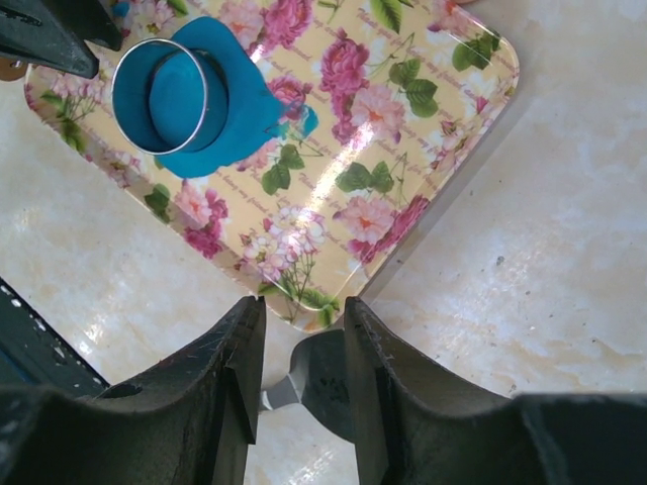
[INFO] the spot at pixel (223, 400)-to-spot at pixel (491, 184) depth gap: 17.9 centimeters
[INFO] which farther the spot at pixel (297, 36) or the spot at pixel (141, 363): the spot at pixel (141, 363)
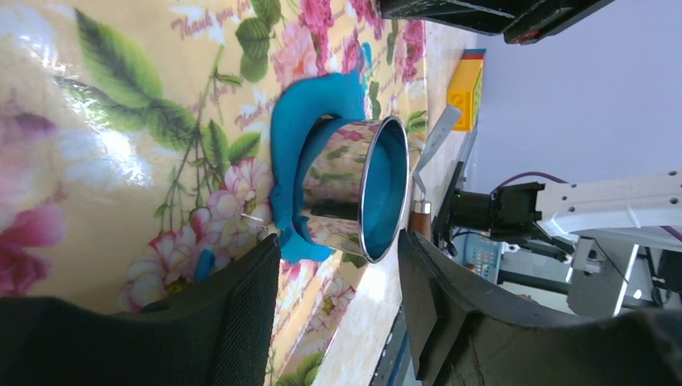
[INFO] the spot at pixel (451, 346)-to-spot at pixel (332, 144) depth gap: 8.1 centimeters
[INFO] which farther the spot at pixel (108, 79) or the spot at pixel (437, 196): the spot at pixel (437, 196)
